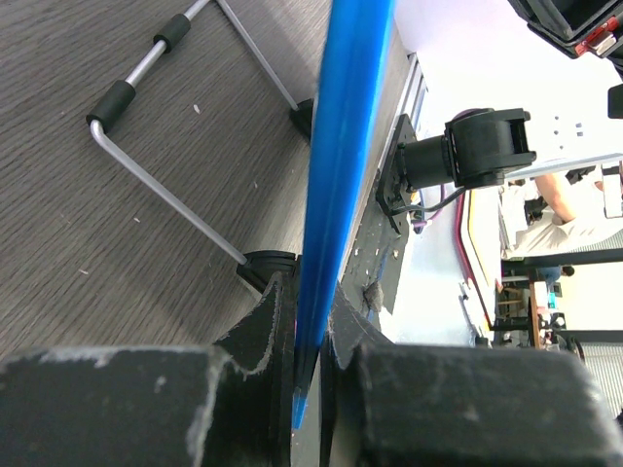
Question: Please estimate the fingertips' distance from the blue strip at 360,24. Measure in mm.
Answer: 117 millimetres

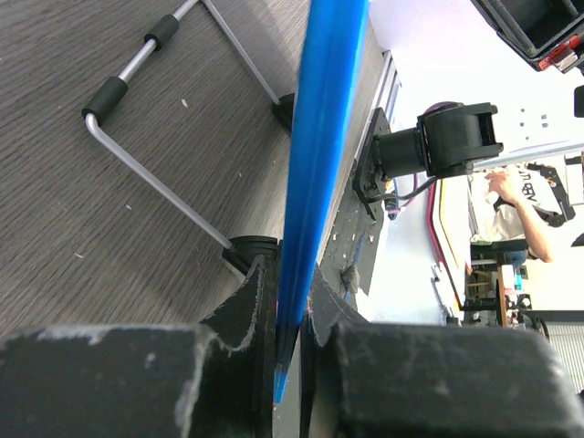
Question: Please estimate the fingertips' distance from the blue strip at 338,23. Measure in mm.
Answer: 115 millimetres

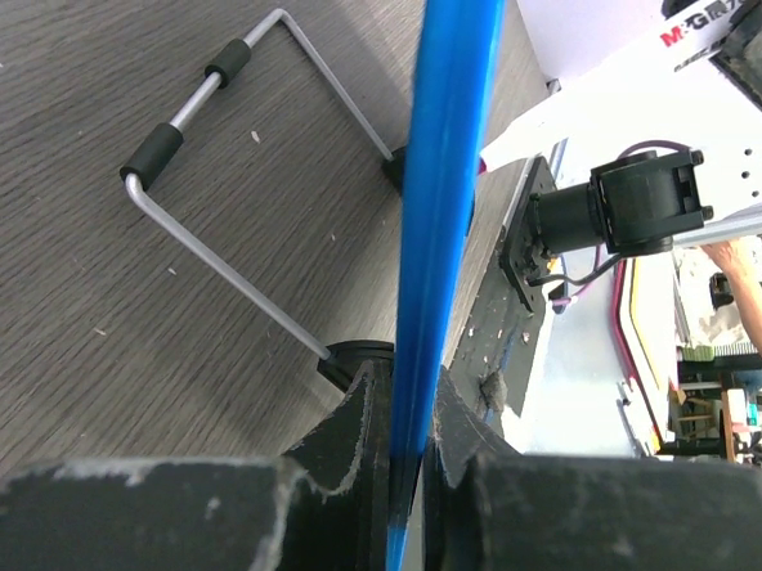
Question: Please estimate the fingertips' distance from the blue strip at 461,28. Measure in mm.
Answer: 118 millimetres

